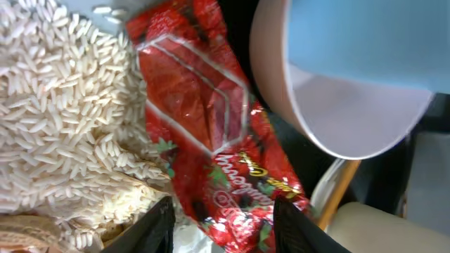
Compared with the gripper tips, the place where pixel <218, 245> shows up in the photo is lower.
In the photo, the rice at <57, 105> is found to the left of the gripper.
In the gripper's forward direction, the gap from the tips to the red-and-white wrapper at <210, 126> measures 20 millimetres.
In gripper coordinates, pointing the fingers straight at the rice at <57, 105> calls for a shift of 63 millimetres to the left and 42 millimetres up.
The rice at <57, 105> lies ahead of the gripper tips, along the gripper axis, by 10 millimetres.
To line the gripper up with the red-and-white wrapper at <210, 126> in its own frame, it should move 6 millimetres to the left and 28 millimetres up.
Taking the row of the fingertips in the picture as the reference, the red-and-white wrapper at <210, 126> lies above it.
